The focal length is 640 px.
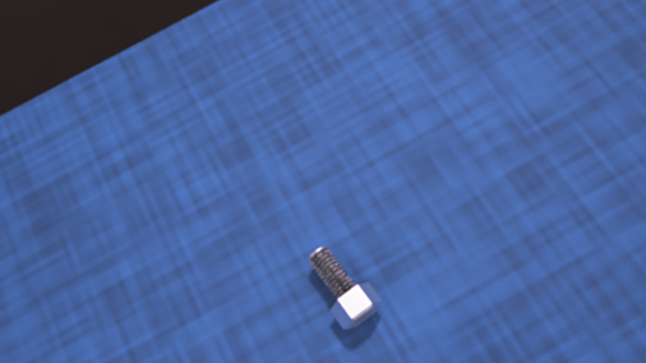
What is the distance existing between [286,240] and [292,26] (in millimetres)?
124

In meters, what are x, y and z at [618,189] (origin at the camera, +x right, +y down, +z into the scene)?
(0.137, 0.004, 0.302)

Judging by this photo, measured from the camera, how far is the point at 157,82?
354mm

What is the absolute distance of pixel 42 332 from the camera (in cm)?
30.9

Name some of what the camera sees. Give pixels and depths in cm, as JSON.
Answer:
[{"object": "bolt", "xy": [344, 289], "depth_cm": 28.5}]

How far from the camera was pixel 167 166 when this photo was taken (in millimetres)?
334

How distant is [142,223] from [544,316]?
198 mm

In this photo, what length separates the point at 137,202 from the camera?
1.077ft

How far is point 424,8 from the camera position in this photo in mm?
351

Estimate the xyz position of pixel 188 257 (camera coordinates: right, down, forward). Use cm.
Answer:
(-6.7, 3.8, 31.4)

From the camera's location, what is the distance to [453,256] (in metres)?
0.299

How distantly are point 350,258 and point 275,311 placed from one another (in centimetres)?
4.3

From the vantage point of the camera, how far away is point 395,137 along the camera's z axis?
32.5 centimetres

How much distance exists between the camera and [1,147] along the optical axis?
1.150 ft
